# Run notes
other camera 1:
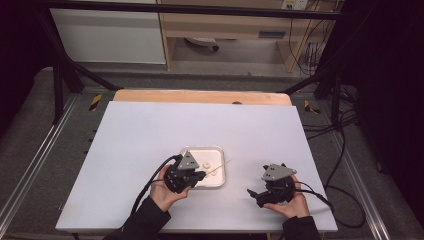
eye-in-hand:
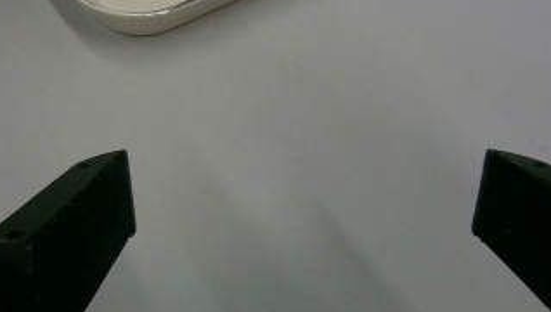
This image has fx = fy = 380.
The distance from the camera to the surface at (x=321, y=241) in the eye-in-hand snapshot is 14 centimeters.
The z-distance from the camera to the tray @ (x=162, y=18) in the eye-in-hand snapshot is 15 centimeters.
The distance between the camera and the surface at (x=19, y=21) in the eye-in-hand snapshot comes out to 15 centimeters.
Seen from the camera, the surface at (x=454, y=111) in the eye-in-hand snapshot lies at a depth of 18 centimeters.
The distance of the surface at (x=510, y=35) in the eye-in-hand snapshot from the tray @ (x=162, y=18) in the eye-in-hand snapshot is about 19 centimeters.
